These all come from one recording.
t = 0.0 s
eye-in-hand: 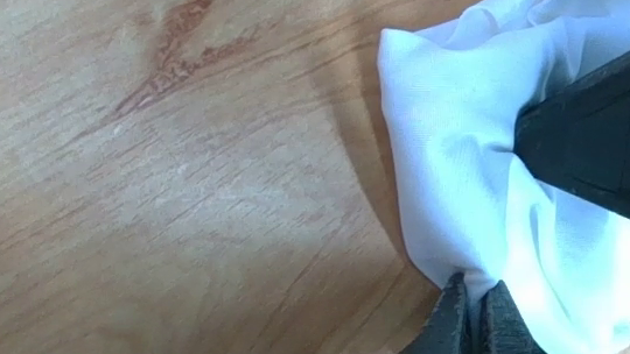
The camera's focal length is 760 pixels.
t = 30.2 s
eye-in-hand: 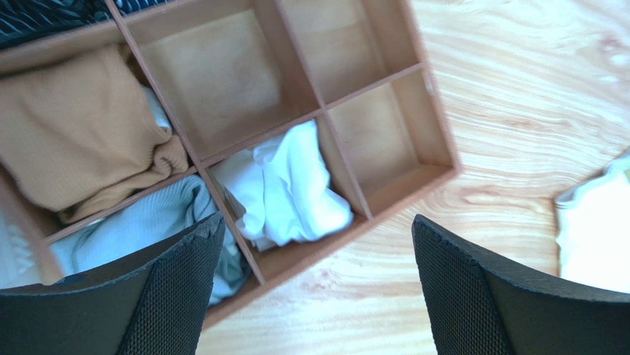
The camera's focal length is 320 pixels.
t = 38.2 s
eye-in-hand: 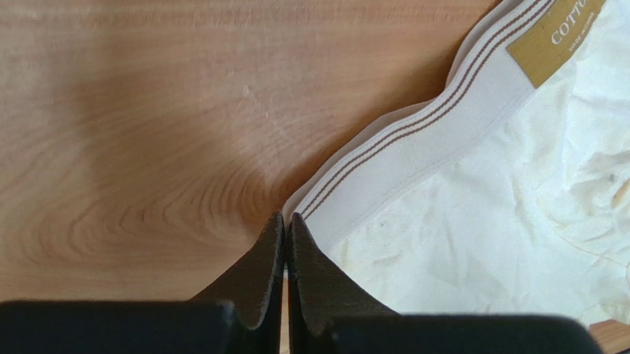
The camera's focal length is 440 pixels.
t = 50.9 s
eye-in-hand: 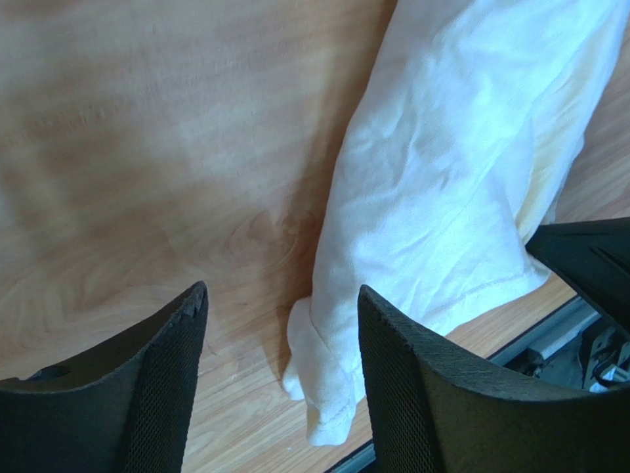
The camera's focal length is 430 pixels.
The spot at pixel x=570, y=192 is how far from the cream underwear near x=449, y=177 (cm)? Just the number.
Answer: 14.6
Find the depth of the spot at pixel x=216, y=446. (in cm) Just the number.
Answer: 20.0
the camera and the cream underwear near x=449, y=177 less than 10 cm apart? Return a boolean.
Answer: false
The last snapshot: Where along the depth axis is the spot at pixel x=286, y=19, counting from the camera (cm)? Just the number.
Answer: 14.3
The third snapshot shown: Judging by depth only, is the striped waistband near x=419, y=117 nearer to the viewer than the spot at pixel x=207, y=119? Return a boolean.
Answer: false
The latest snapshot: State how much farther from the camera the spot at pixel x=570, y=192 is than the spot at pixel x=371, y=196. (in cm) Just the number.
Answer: 11.1
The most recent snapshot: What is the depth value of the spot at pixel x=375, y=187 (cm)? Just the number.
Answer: 17.0
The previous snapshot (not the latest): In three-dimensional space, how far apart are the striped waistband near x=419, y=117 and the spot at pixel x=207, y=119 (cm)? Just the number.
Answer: 7.9
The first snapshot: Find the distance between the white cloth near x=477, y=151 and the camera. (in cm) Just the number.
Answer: 13.8
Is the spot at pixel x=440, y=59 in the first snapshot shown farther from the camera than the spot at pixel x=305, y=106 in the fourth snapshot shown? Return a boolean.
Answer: false
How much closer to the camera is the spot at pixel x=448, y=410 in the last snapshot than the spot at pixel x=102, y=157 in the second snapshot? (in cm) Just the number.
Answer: 9.6
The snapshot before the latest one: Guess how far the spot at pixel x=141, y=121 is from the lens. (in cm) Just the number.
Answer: 13.2
